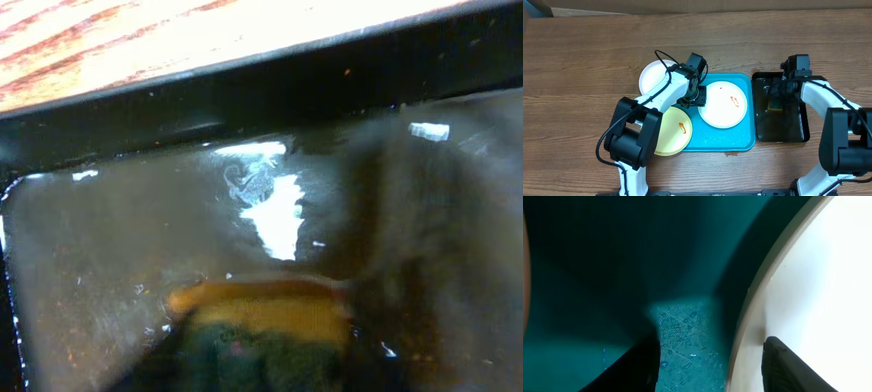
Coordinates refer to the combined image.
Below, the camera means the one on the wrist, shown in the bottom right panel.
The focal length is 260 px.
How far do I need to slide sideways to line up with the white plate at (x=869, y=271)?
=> Right 6.0 centimetres.
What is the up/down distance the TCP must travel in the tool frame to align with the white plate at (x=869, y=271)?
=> Up 2.5 centimetres.
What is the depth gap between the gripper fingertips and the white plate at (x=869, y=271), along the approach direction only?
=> 1.3 centimetres.
